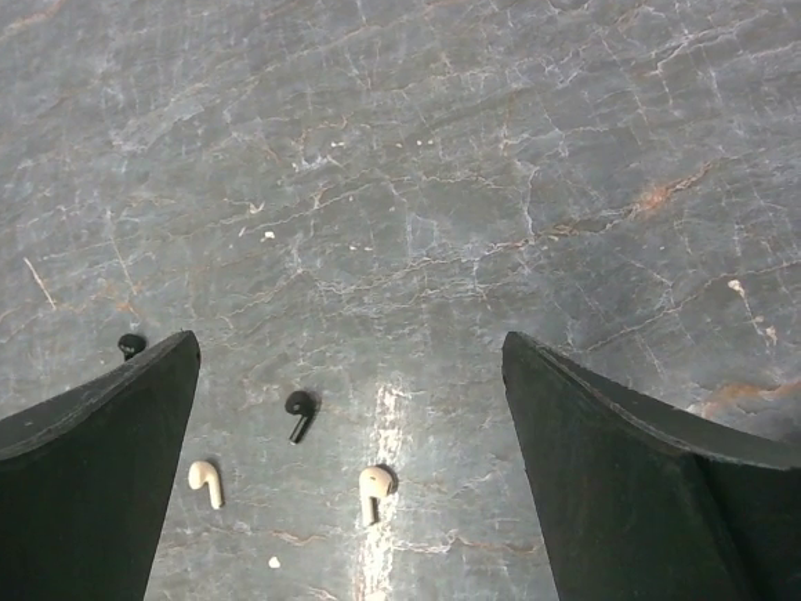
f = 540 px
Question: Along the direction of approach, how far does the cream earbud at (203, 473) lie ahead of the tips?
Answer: 4.3 cm

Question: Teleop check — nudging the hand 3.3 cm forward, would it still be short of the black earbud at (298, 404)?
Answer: yes

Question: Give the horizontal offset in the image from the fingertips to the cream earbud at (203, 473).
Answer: 9.4 cm to the left

